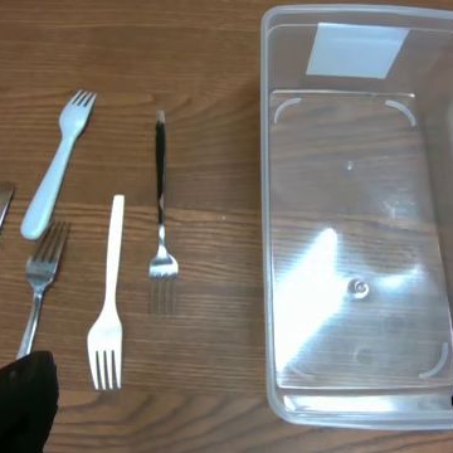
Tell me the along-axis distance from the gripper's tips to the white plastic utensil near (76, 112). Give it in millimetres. 331mm
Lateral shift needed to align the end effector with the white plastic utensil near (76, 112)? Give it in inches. 6.9in left
